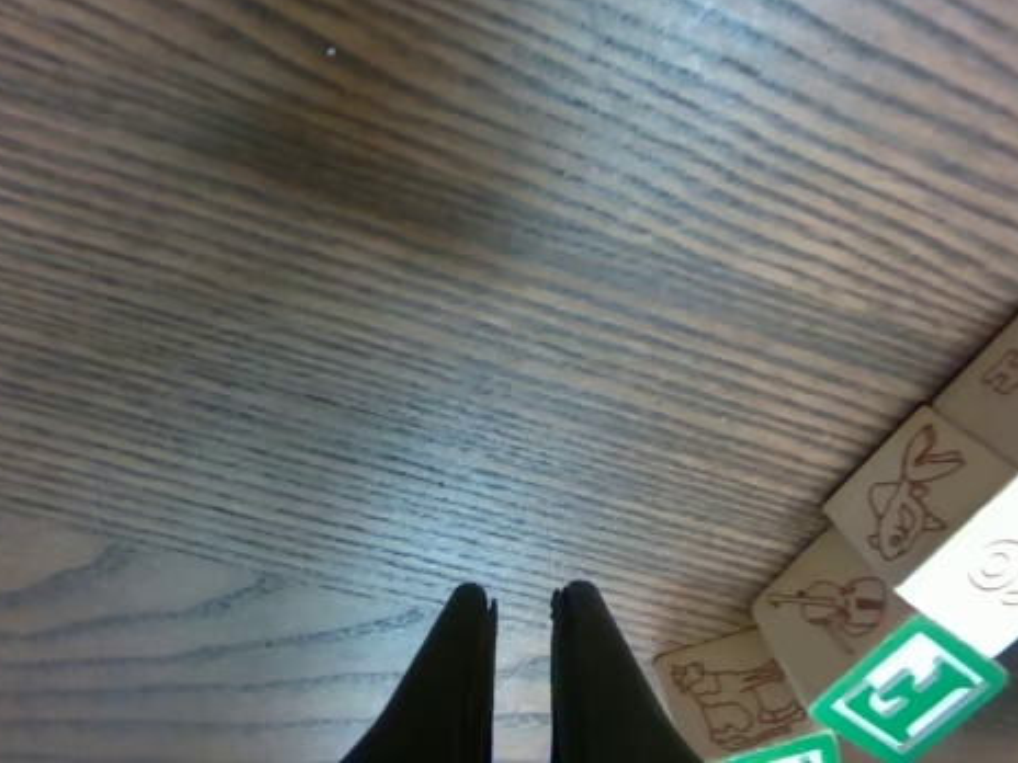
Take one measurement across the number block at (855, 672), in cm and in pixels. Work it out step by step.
True size ≈ 2.8 cm
Opposite edges: (816, 719), (909, 608)
Apparent size = √((909 - 816)² + (719 - 608)²) = 145 px
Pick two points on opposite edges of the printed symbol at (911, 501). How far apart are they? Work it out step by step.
True size ≈ 2.4 cm
Opposite edges: (873, 546), (954, 452)
Apparent size = √((954 - 873)² + (546 - 452)²) = 124 px
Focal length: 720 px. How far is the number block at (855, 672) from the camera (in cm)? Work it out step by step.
Depth = focal length × true size / apparent size = 720 × 2.8 / 145 = 13.9 cm
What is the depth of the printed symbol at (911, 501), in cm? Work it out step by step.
Depth = focal length × true size / apparent size = 720 × 2.4 / 124 = 13.9 cm
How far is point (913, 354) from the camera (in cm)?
14.4
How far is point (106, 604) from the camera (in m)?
0.153
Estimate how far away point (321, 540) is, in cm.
15.0
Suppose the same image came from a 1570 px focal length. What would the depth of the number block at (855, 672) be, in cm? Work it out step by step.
Depth = focal length × true size / apparent size = 1570 × 2.8 / 145 = 30.3 cm
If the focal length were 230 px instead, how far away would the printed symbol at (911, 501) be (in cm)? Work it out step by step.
Depth = focal length × true size / apparent size = 230 × 2.4 / 124 = 4.5 cm
